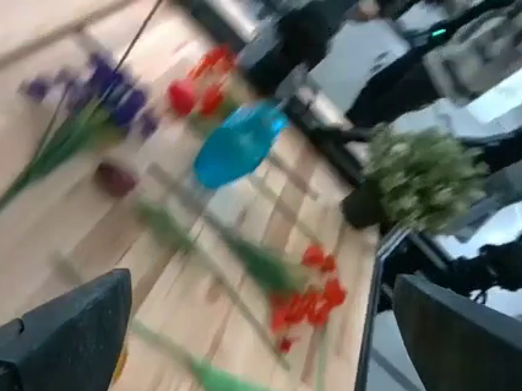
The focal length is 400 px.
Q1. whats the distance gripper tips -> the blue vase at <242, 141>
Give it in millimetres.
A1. 382

